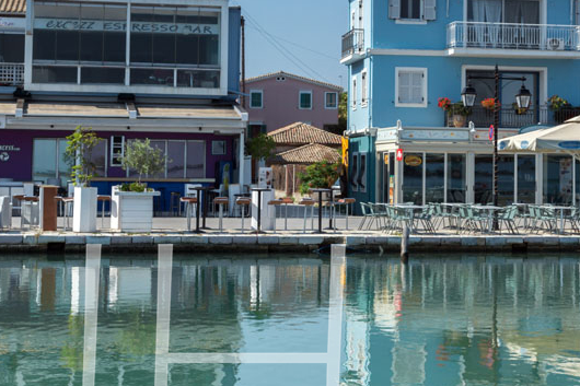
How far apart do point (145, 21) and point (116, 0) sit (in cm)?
115

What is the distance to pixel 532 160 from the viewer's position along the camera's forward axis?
33.2 m

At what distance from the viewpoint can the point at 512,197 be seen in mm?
33001

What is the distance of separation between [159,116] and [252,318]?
55.3 feet

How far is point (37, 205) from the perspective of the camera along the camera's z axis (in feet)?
84.2

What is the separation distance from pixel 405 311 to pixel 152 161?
13.8 meters

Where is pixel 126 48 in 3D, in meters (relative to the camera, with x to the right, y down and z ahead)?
(-5.35, -4.73, 32.90)

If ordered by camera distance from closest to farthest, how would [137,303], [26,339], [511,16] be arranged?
[26,339]
[137,303]
[511,16]

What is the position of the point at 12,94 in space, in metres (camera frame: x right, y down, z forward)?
(-8.92, -3.16, 32.48)

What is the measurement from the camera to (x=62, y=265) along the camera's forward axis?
20920 mm

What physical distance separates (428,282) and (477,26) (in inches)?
700

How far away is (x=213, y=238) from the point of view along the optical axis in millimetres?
23013

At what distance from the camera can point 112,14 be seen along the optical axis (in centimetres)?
3322

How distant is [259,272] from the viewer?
798 inches

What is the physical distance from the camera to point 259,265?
2160 centimetres

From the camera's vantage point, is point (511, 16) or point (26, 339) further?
point (511, 16)

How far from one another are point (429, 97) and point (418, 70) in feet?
3.40

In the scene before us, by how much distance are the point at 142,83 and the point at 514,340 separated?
2244cm

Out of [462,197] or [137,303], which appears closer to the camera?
[137,303]

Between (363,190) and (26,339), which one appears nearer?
(26,339)

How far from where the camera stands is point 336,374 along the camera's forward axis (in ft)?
36.1

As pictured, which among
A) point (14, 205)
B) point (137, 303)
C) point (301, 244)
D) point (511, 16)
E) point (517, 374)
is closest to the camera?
point (517, 374)

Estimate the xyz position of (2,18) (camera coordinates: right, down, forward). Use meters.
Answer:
(-9.75, -5.95, 34.43)
